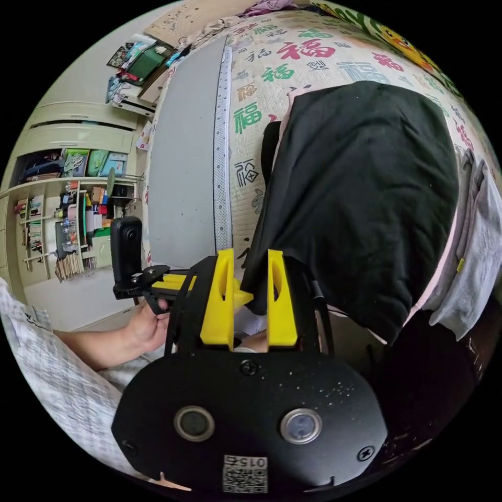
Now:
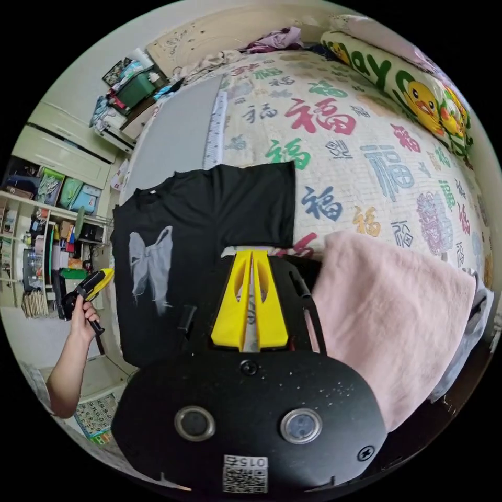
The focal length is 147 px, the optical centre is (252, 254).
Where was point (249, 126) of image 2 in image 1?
[250, 64]
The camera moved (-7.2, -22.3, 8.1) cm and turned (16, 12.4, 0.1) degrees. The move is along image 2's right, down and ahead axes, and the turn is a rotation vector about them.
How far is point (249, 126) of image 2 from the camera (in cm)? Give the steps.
Same point in image 1: (250, 64)
Lens distortion: too large to triangulate
Depth ≈ 32.7 cm
